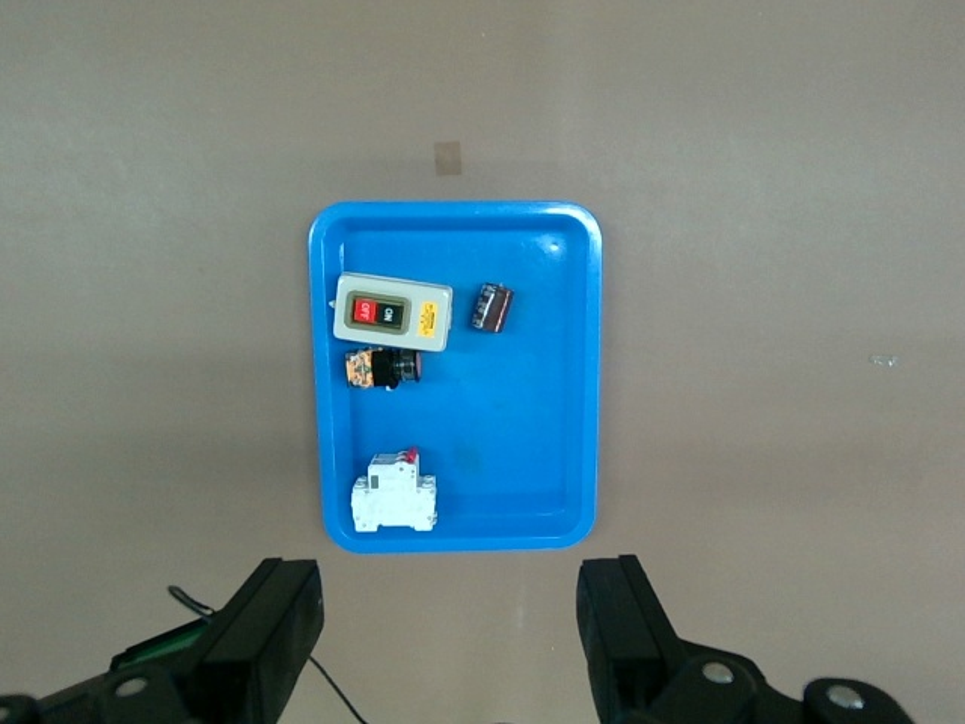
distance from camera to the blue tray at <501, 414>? The camera is 0.580 m from the blue tray at <501, 414>.
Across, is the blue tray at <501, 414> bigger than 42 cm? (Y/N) N
